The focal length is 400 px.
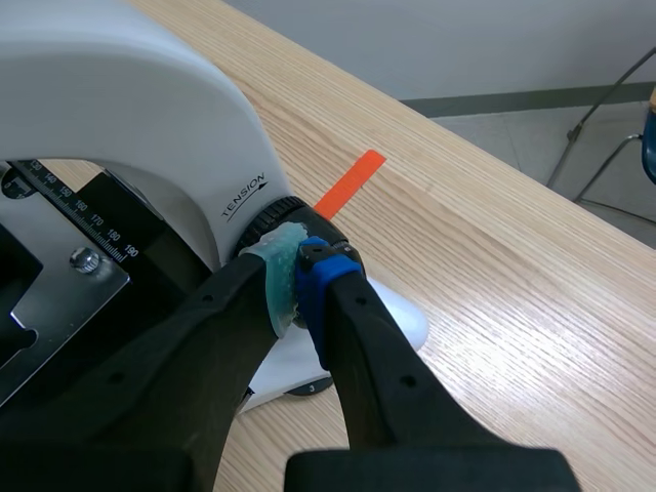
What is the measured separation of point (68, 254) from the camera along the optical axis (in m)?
0.14

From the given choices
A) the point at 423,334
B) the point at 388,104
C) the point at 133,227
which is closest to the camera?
the point at 133,227

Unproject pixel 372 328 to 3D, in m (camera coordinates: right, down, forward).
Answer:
(0.008, 0.017, 0.081)

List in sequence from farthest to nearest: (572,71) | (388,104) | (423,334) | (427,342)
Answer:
(572,71) > (388,104) > (427,342) > (423,334)

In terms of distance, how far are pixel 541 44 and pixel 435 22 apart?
338 mm

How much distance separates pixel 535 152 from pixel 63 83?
5.287ft

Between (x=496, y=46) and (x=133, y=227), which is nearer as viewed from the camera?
(x=133, y=227)

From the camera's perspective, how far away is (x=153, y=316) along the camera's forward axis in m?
0.14

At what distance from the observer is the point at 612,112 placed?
1.53 meters

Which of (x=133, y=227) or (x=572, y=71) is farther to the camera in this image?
(x=572, y=71)

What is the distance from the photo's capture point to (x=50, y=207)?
5.76 inches

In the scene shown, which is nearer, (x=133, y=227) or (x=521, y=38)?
(x=133, y=227)

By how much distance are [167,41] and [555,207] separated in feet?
1.15

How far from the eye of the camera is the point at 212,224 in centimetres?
16.0

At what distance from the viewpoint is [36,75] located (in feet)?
0.28

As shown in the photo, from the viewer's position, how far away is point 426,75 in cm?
130.3

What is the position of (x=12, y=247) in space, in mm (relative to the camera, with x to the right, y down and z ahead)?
(-114, 1, 140)

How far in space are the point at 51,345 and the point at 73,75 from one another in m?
0.09

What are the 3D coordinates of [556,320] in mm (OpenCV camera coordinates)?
(177, 61, 317)

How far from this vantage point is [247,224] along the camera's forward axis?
178 mm

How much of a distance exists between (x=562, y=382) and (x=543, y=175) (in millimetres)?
1306

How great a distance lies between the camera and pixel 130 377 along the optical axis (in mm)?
65

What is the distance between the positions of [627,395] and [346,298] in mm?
309
